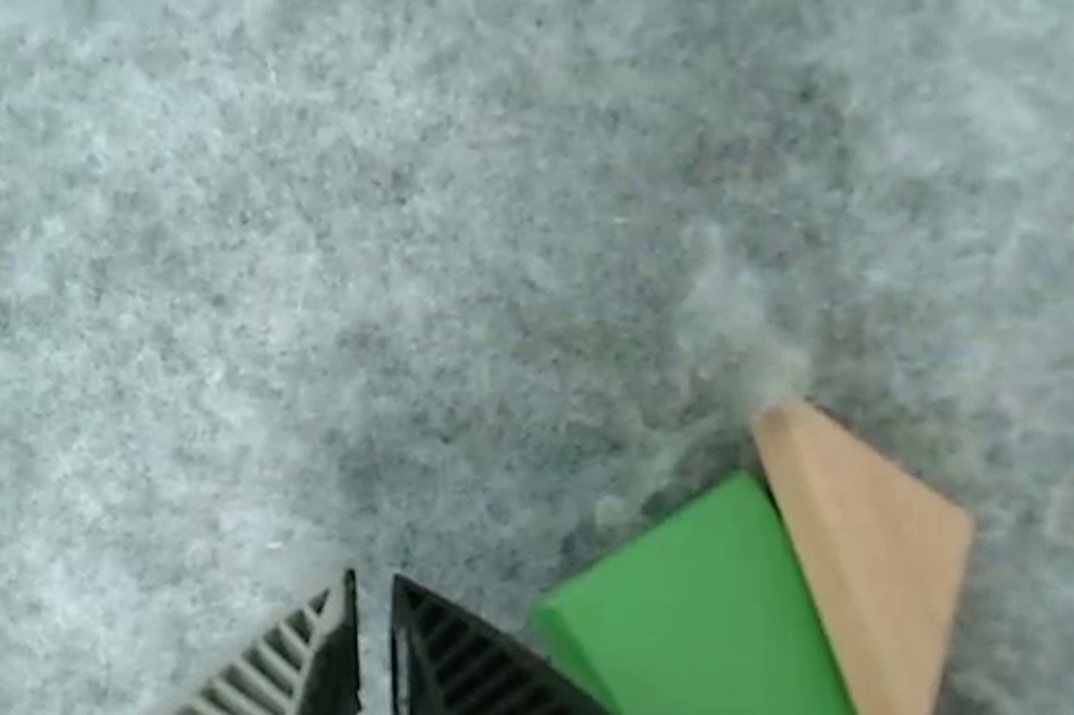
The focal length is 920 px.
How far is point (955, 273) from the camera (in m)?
0.120
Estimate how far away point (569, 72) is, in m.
0.120
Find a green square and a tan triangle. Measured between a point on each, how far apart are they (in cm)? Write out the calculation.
Green square: at (697, 648), depth ≈ 11.1 cm
Tan triangle: at (861, 559), depth ≈ 10.9 cm
Gap across the image ≈ 2.2 cm
Depth gap = 11.1 − 10.9 = 0.2 cm
Total distance = √(gap across the image² + depth gap²) = √(2.2² + 0.2²) = 2.2 cm
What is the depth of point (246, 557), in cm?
12.6
